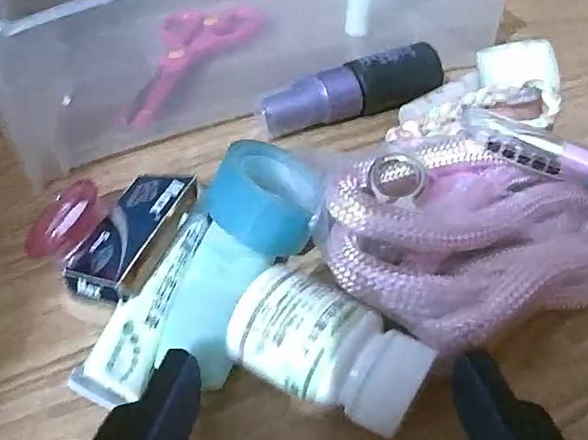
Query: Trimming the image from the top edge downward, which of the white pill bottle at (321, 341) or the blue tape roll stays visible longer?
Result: The white pill bottle.
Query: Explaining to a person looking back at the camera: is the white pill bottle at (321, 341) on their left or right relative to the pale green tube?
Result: Left.
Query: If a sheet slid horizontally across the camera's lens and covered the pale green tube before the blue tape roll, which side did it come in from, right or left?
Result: Left.
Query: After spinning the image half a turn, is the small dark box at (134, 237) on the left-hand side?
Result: No.
